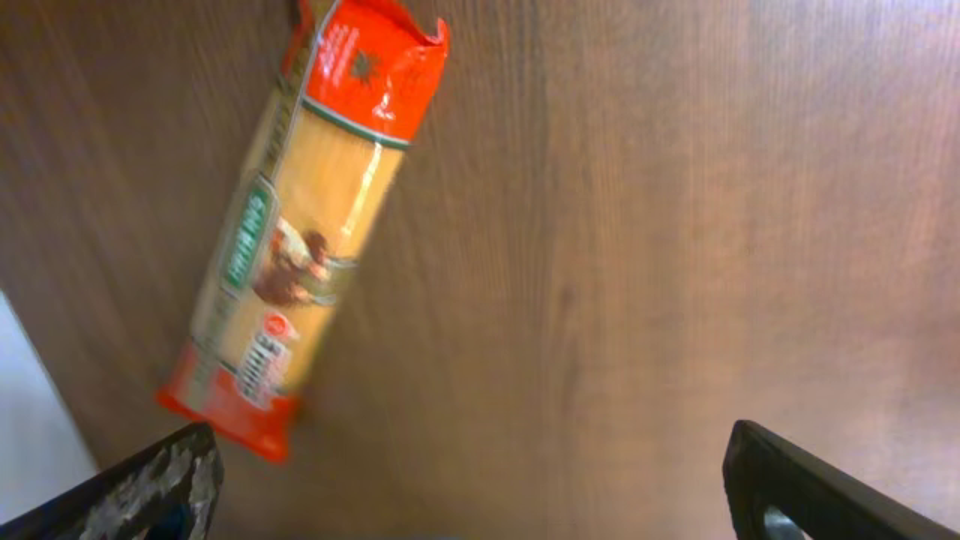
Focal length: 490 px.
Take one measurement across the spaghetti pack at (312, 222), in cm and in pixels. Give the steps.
Actual span: about 7.7 cm
Edge pixels: (236, 195), (363, 241)
Apparent span = sqrt((363 - 236)^2 + (241 - 195)^2) = 135 px
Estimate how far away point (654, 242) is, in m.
0.280
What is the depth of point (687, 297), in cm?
28.8
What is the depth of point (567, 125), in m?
0.265
